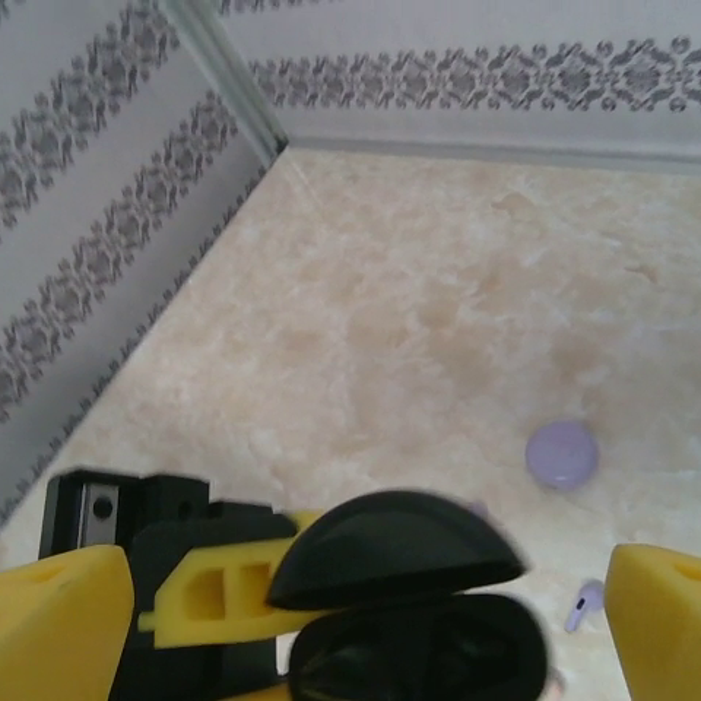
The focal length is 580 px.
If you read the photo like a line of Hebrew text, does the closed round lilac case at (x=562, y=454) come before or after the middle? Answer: Before
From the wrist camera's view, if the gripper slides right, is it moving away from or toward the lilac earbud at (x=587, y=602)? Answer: Toward
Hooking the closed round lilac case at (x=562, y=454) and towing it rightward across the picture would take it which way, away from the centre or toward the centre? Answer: Away from the centre
